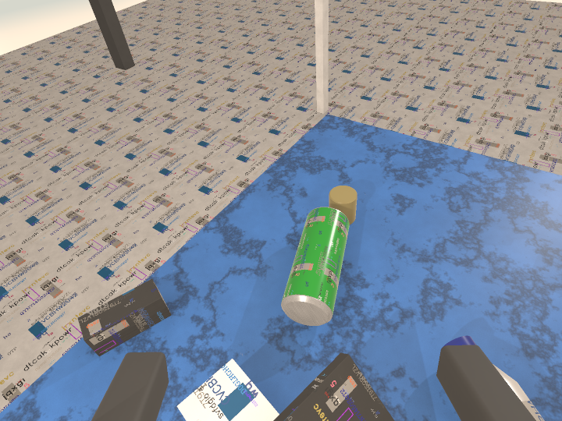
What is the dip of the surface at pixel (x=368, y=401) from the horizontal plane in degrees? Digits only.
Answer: 40
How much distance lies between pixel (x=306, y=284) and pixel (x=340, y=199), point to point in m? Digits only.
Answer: 0.141
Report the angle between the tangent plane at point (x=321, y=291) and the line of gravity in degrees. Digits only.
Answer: 57
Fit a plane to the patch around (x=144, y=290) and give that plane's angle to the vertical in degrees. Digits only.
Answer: 90
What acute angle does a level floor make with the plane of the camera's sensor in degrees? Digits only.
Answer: 46
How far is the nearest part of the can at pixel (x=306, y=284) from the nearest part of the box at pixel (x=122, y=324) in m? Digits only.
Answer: 0.126
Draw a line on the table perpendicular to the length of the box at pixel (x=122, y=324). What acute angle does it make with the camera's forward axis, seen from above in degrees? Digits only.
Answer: 34
